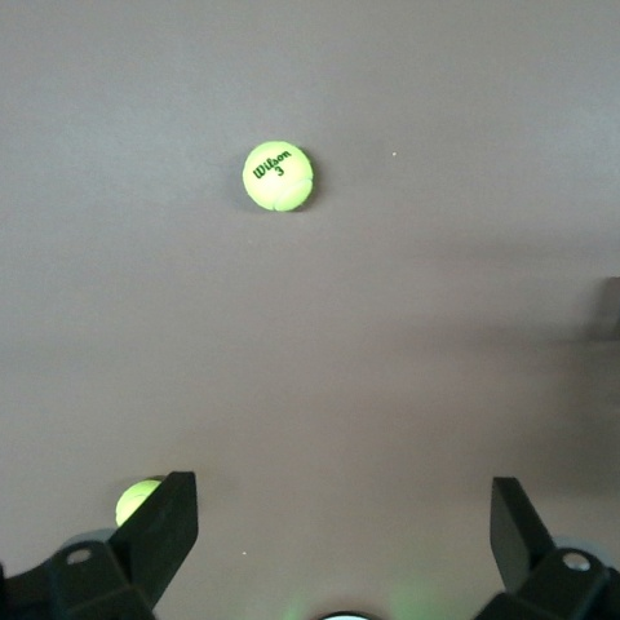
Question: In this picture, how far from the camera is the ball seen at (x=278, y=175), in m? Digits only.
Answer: 0.477

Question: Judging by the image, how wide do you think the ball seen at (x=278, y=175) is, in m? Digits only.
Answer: 0.068

